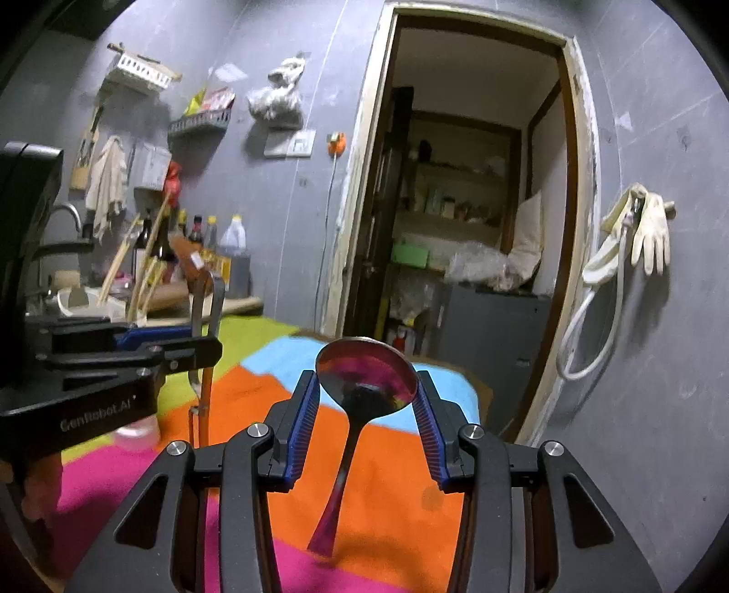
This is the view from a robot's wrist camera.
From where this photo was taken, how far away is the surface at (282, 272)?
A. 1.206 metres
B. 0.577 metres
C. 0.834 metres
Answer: C
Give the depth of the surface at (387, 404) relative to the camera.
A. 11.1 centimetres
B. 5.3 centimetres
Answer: A
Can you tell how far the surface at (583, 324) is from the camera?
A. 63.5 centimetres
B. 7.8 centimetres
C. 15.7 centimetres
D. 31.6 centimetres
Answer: A
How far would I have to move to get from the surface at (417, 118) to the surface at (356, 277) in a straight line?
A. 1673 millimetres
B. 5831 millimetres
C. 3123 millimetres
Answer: A
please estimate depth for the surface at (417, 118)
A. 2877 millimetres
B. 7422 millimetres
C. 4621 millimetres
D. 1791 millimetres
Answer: D
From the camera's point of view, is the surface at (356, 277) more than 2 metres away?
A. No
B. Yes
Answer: A
